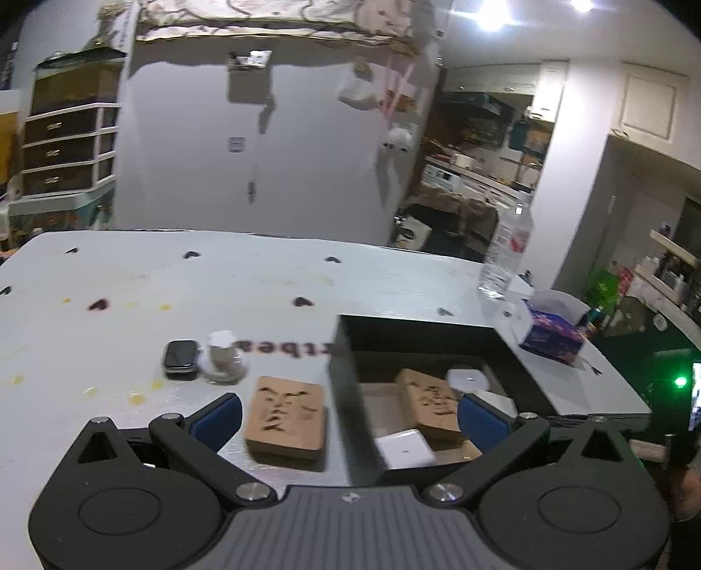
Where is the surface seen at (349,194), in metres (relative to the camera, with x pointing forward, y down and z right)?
(1.182, -0.479, -0.001)

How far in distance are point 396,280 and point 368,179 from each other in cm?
74.4

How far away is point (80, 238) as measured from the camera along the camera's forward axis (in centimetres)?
47.1

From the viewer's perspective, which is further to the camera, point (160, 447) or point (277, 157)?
point (277, 157)

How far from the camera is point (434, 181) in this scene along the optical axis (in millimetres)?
2808

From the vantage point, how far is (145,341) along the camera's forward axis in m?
0.314

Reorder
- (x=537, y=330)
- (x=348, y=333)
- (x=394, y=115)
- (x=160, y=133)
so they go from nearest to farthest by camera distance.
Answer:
(x=348, y=333), (x=537, y=330), (x=160, y=133), (x=394, y=115)

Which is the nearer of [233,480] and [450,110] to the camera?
[233,480]

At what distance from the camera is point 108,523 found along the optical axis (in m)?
0.040

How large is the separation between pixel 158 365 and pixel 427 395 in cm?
27.4

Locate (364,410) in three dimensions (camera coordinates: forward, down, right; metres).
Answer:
(0.222, 0.063, 0.010)

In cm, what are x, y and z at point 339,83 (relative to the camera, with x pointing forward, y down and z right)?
(92.4, -82.2, -3.5)

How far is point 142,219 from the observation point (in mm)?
1014

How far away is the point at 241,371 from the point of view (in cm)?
31.1

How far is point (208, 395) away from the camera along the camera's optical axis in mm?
281

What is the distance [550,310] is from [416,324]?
295mm

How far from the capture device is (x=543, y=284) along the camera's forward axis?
5.547ft

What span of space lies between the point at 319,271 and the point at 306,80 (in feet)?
2.696

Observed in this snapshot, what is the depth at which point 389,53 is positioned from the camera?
2.830 feet

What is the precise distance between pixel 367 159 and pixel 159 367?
107.9cm

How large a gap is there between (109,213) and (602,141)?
2.324 meters

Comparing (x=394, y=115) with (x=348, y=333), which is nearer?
(x=348, y=333)

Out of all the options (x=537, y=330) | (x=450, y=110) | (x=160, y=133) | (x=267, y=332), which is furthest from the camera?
(x=450, y=110)
